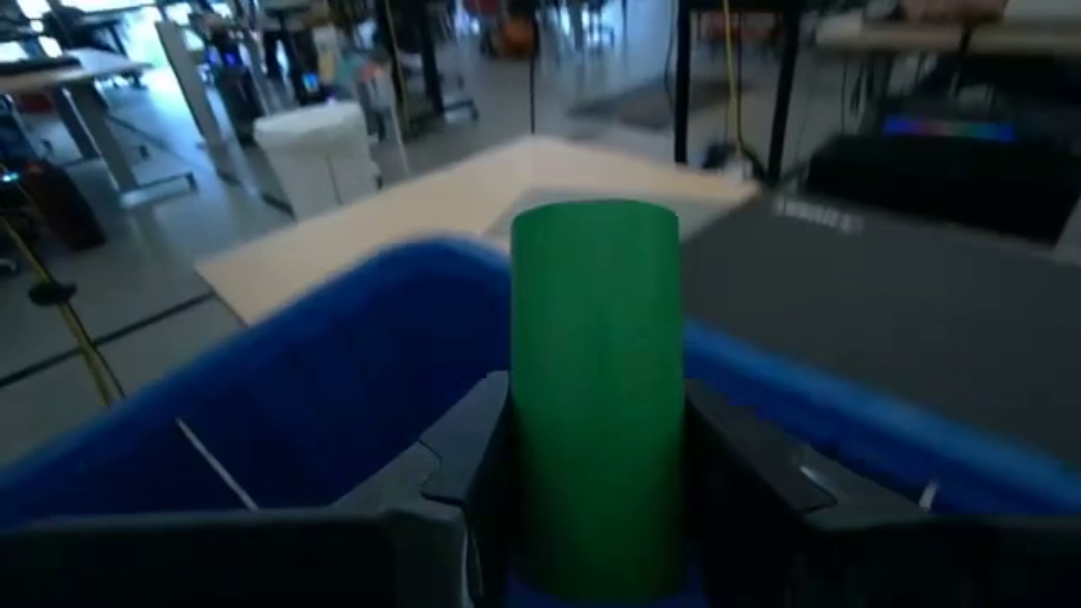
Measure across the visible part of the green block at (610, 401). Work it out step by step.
Physical size ≈ 2.9 cm
Endpoints: (514, 401), (683, 401)
Size in the image = 683 - 514 = 169 px
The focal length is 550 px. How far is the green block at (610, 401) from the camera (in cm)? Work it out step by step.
Distance = focal length · physical size / size in the image = 550 · 2.9 / 169 = 9.4 cm
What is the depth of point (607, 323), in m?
0.092
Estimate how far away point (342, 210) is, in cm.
96.3
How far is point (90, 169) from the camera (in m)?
3.893
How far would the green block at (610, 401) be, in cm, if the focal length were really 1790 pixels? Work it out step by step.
Distance = focal length · physical size / size in the image = 1790 · 2.9 / 169 = 30.7 cm
